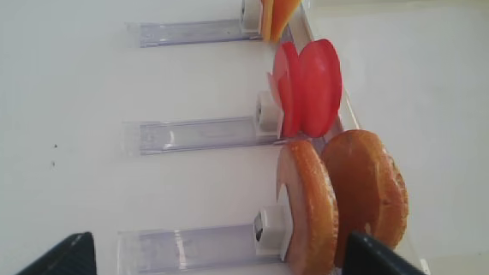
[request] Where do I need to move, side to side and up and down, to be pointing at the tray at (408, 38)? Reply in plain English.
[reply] Translate 0.220 m to the right and 0.016 m up.
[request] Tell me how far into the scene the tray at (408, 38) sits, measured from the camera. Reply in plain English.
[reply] Looks like 0.478 m.
